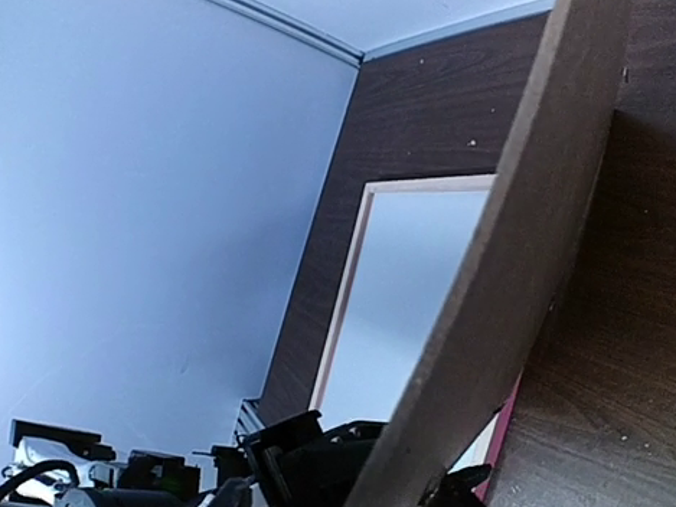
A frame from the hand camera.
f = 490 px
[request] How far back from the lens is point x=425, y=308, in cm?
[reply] 58 cm
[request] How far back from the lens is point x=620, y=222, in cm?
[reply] 38 cm
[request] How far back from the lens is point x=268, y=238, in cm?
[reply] 91 cm
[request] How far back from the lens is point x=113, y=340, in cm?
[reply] 80 cm
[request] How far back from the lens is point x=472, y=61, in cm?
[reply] 61 cm
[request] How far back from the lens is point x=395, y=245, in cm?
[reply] 66 cm
